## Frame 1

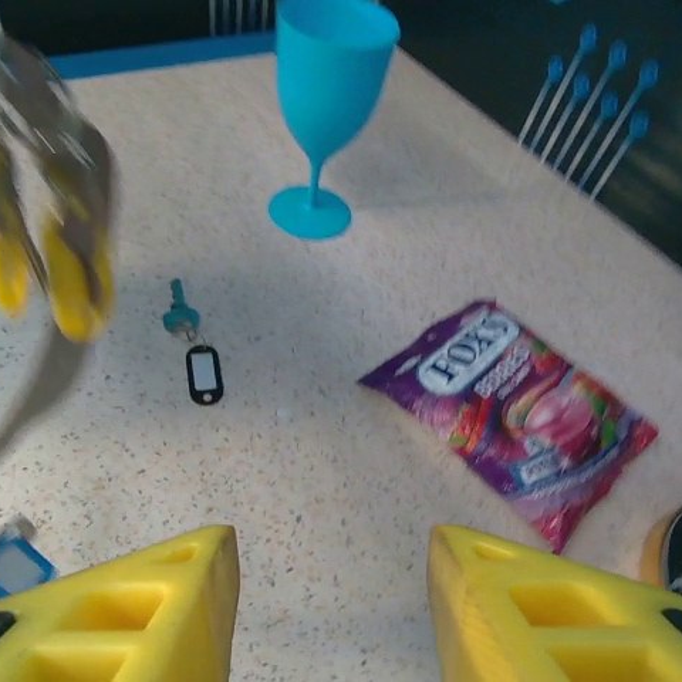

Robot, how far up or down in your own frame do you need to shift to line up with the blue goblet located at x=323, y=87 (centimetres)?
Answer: up by 6
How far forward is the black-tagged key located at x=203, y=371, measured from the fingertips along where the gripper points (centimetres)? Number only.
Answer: 26
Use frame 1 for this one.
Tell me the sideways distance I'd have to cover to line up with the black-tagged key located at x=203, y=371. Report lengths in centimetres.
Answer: left by 8
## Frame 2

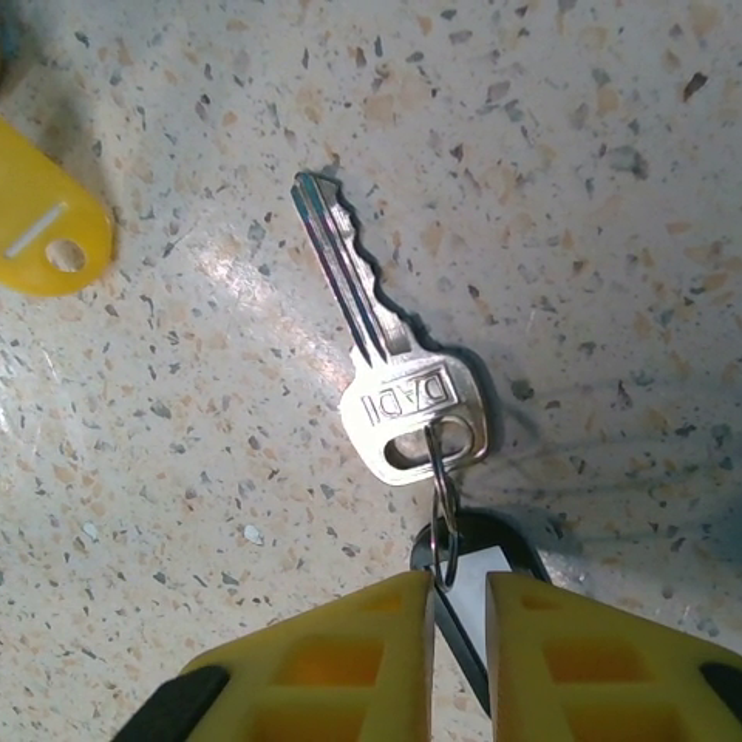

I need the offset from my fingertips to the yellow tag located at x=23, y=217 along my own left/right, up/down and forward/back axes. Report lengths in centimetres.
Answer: left by 7, then up by 5, then forward by 3
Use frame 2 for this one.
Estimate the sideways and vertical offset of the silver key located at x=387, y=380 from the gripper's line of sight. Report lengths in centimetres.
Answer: left by 1, then up by 3
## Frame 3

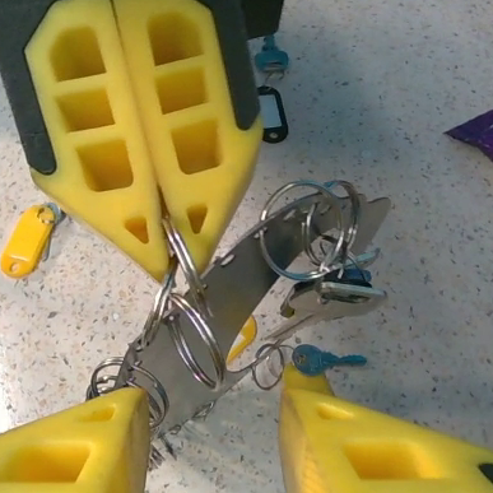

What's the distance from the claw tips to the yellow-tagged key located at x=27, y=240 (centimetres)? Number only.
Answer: 23
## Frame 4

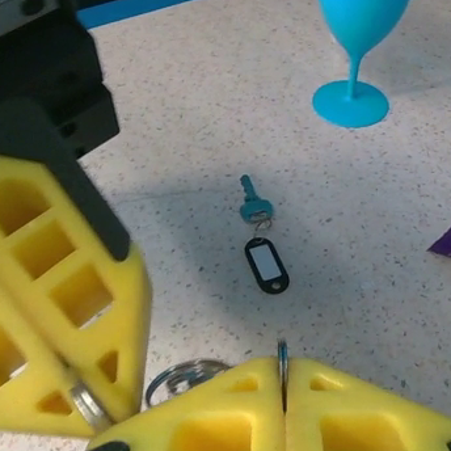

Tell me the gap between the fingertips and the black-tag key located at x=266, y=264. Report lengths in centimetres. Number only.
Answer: 28
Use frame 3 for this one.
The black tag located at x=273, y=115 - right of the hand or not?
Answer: yep
